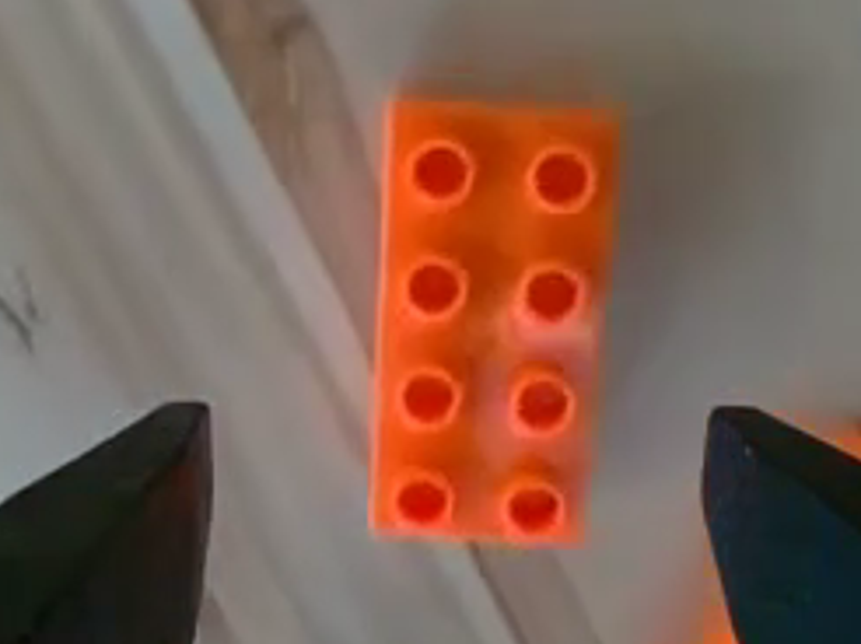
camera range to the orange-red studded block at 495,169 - 15.5 cm
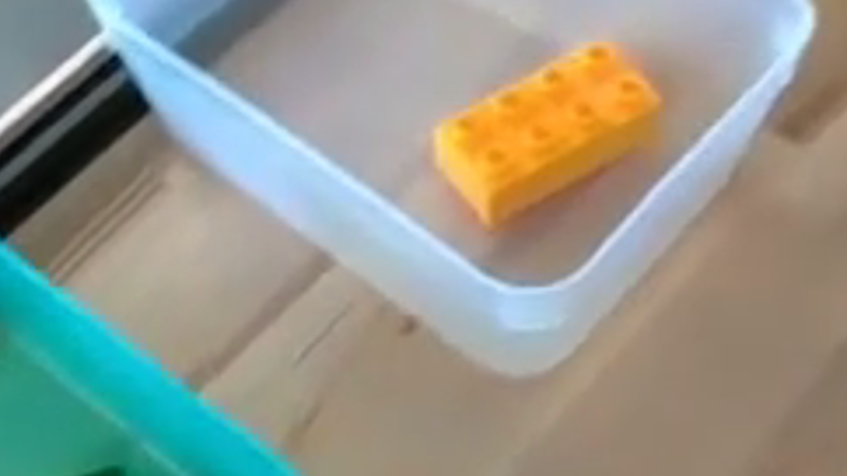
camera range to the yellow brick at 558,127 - 35.5 cm
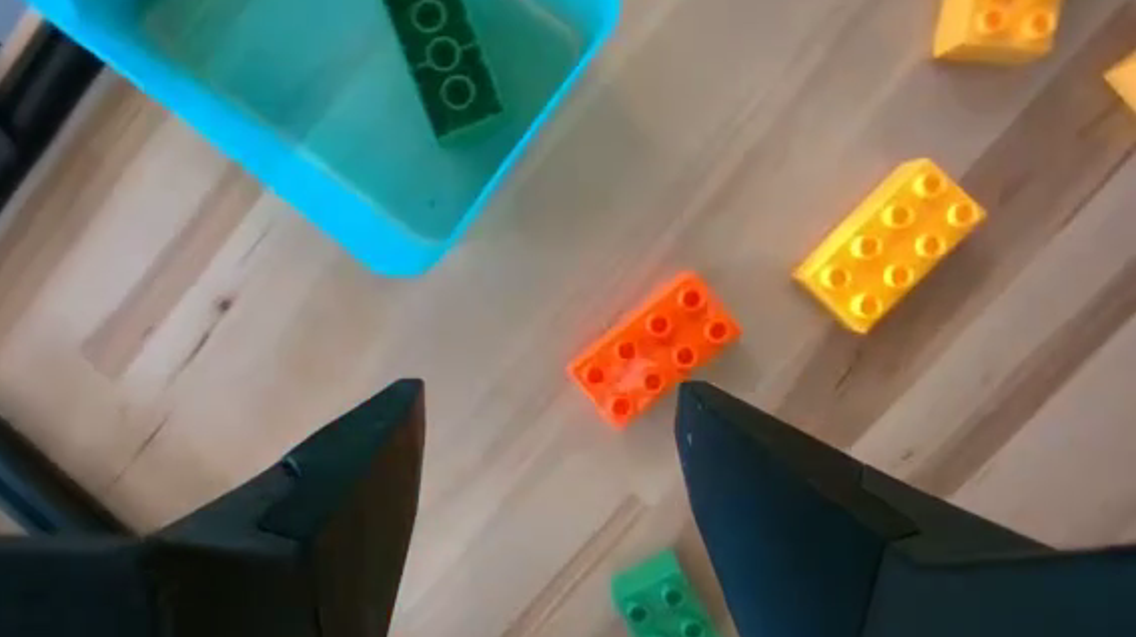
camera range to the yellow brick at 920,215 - 24.6 cm
